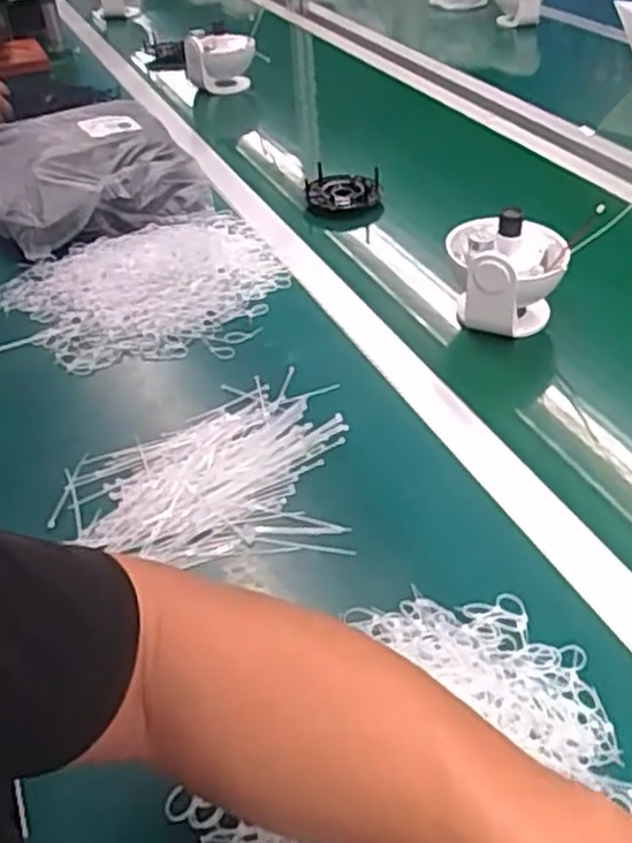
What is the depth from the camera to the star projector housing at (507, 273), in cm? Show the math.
Opposite edges: (509, 208), (509, 339)
Actual size across the line of sight ≈ 12.9 cm
Size in the image = 339 - 208 = 131 px
Focal length ≈ 800 px
Depth = focal length · actual size / size in the image = 800 · 12.9 / 131 = 78.8 cm
